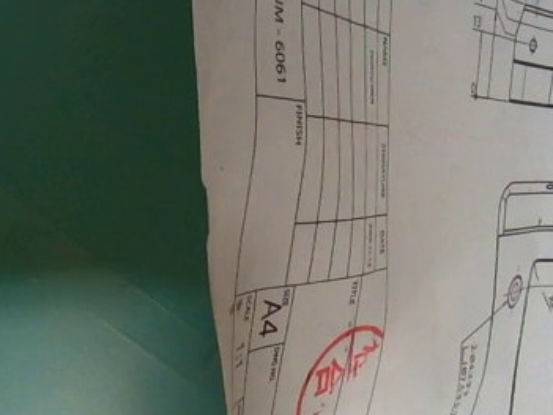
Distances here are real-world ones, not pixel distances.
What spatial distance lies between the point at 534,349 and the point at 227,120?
110mm

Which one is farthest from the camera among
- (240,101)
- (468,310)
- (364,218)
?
(468,310)

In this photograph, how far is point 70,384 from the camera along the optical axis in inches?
5.11

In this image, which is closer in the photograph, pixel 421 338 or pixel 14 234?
pixel 14 234

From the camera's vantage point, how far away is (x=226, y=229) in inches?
4.18

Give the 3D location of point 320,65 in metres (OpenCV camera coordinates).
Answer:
(0.008, -0.026, 0.117)

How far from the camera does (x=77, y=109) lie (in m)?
0.123

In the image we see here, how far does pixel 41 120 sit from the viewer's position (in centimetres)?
12.1

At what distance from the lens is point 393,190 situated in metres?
0.134

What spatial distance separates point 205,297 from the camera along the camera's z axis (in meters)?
0.138

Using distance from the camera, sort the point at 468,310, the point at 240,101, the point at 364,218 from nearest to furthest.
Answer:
the point at 240,101 < the point at 364,218 < the point at 468,310

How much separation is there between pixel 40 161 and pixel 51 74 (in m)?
0.017

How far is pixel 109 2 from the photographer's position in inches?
4.86

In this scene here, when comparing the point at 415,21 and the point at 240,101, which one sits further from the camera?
the point at 415,21

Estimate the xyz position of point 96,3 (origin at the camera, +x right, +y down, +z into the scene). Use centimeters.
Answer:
(-3.5, -4.0, 12.2)

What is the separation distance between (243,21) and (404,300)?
7.0 cm

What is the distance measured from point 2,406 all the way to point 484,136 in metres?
0.123

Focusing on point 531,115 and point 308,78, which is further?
point 531,115

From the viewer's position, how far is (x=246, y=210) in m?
0.108

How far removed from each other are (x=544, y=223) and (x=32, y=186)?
4.81 inches

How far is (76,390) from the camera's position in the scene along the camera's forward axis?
130mm

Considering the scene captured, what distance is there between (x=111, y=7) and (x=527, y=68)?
0.095m

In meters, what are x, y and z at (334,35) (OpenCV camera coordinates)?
(0.010, -0.031, 0.119)
